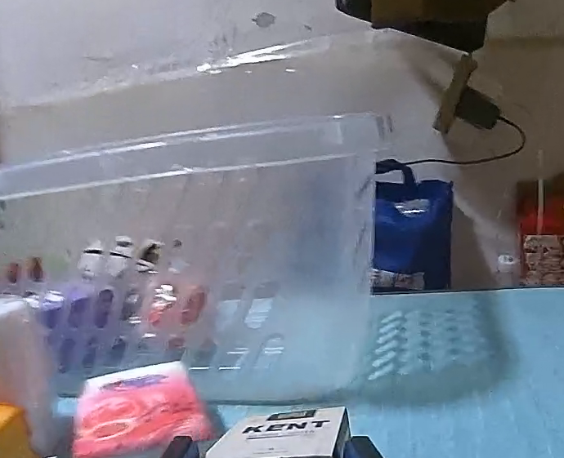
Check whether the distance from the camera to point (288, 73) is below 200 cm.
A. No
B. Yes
B. Yes
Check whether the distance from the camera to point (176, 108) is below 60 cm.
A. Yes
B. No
B. No
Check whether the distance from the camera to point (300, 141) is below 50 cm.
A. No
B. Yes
B. Yes
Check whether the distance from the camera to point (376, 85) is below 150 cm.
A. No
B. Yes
B. Yes
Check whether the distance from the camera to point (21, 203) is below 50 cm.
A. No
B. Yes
B. Yes
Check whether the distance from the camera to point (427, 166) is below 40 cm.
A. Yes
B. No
B. No
